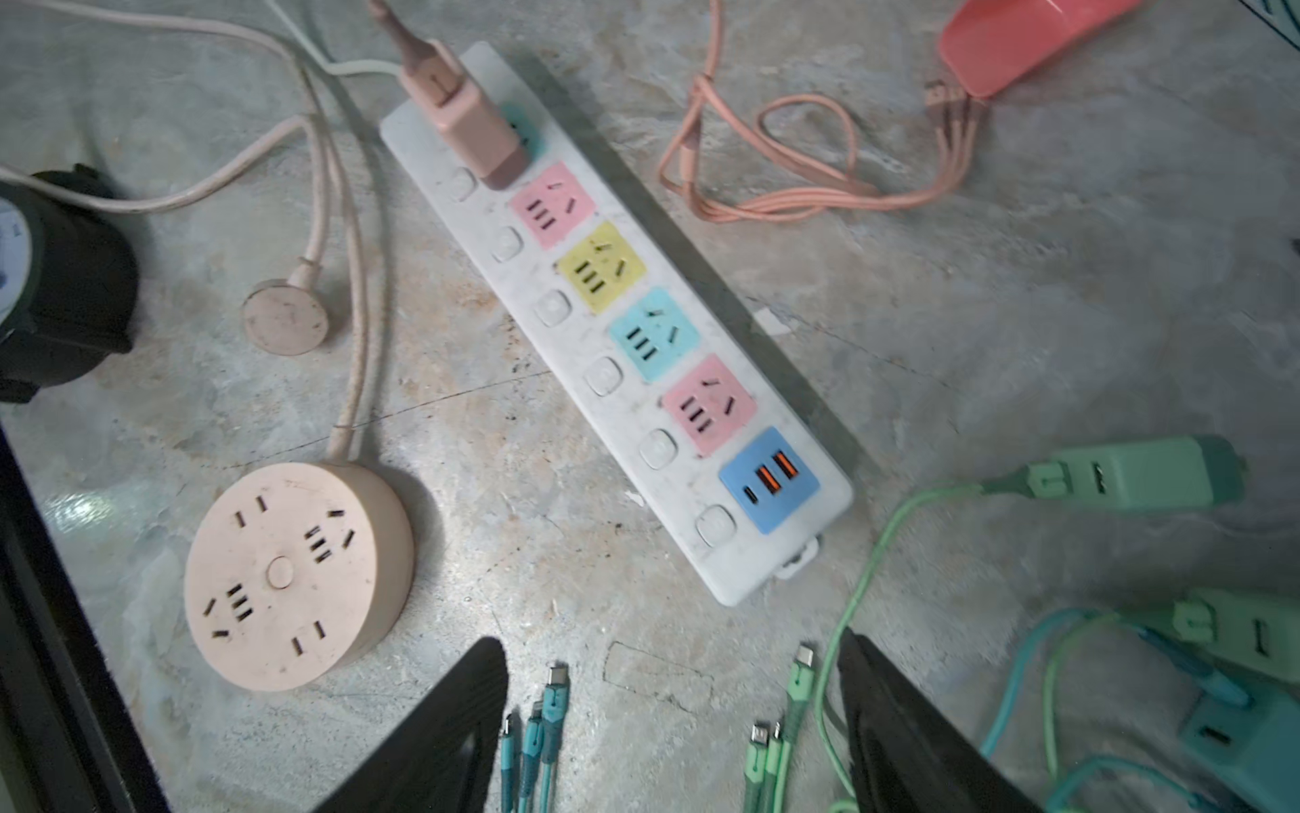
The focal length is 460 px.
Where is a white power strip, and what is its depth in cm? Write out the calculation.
Location: (742, 486)
Endpoints: (550, 368), (680, 274)
Apparent size = sqrt((680 - 550)^2 + (368 - 274)^2) = 160 px
Real size ≈ 7.6 cm
Depth = focal length * real size / apparent size = 460 * 7.6 / 160 = 21.9 cm
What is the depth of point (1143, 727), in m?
0.206
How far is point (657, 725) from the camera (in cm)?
22.3
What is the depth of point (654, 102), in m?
0.271
